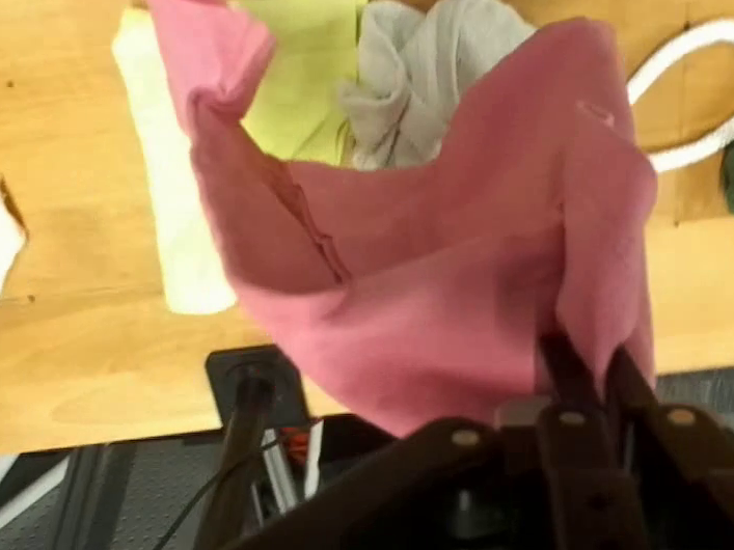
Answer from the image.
Let me know the depth of the yellow cloth at (306, 64). Answer: Roughly 21.3 inches.
what depth is pixel (157, 77) at Answer: Roughly 21.8 inches.
Tell me the distance from the viewpoint to pixel (58, 131). Answer: Around 22.9 inches.
How far is pixel (109, 483) from me, looking through this camera? Answer: I'd estimate 57.9 inches.
